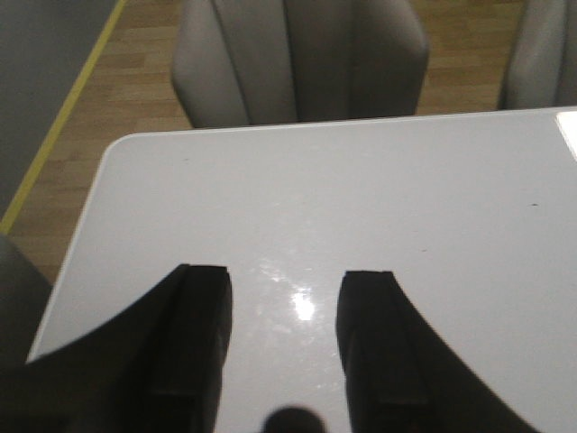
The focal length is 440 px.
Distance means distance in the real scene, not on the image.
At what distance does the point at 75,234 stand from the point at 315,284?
0.345m

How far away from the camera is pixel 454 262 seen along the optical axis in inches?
21.05

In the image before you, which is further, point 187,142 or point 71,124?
point 71,124

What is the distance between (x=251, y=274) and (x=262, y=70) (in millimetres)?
504

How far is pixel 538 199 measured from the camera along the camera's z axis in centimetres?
57.8

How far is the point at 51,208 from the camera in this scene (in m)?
1.753

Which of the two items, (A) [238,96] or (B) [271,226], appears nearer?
(B) [271,226]

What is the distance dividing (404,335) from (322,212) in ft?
1.693

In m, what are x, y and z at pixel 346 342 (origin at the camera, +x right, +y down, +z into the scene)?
(0.013, 0.033, 0.101)

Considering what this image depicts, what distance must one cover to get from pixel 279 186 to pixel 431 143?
236mm

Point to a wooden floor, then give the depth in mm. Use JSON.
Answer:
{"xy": [135, 98], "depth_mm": 2145}

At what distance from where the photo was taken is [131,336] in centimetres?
8.0

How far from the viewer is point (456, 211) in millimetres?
581

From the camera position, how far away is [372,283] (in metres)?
0.108

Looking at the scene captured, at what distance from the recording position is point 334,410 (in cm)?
44.6

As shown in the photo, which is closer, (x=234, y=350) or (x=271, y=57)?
(x=234, y=350)

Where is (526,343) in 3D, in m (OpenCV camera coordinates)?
(0.249, 0.153, 0.467)

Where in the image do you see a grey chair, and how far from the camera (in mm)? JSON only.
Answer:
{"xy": [303, 59], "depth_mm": 919}

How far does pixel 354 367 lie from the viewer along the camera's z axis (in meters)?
0.090
